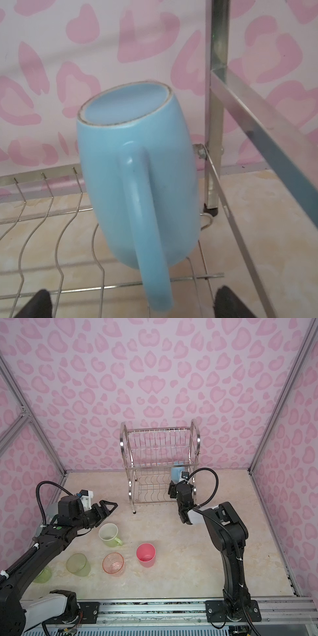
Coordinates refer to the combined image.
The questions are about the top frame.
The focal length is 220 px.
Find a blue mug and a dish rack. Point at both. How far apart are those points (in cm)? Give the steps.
Blue mug: at (138, 189), depth: about 10.8 cm
Dish rack: at (219, 46), depth: about 14.7 cm
Gap across the image: about 10.3 cm
Depth gap = 14.7 - 10.8 = 3.9 cm
Straight-line distance = sqrt(gap across the image^2 + depth gap^2) = sqrt(10.3^2 + 3.9^2) = 11.0 cm
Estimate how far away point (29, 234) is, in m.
0.284
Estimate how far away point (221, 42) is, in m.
0.146
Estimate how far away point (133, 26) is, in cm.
23.3
